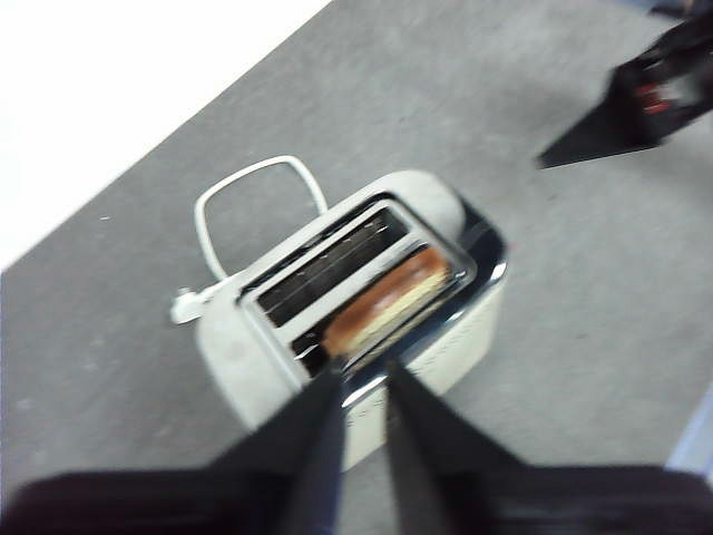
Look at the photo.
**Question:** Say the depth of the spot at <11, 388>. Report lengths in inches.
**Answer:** Roughly 24.1 inches.

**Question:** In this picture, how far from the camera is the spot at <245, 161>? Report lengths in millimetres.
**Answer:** About 749 millimetres from the camera.

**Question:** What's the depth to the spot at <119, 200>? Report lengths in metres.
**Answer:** The camera is 0.743 metres from the spot at <119, 200>.

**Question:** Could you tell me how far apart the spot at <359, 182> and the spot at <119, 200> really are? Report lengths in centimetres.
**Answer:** Just about 35.4 centimetres.

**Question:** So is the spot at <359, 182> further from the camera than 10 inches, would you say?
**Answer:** Yes.

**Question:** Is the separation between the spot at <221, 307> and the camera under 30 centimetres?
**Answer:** No.

